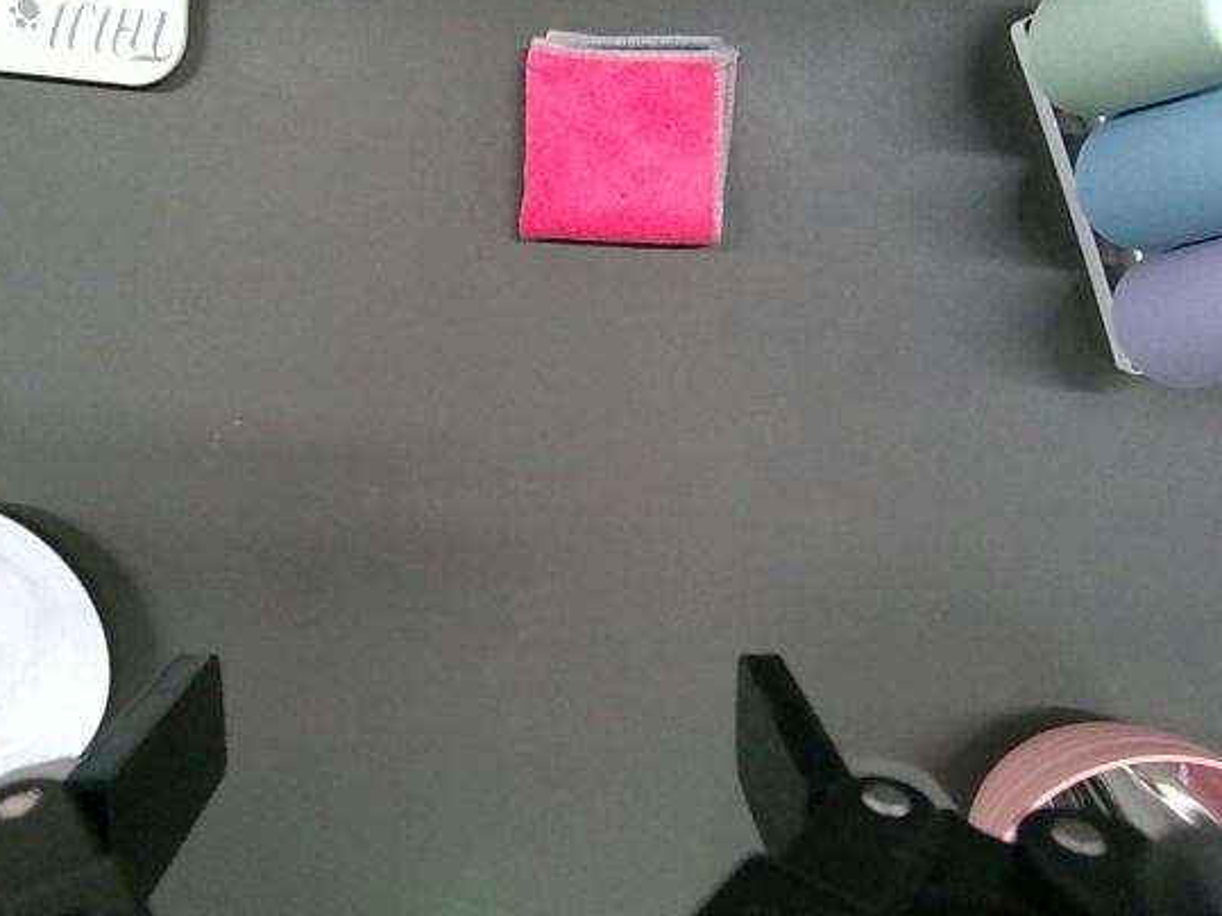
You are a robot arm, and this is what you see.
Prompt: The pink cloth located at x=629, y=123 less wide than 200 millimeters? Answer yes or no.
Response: yes

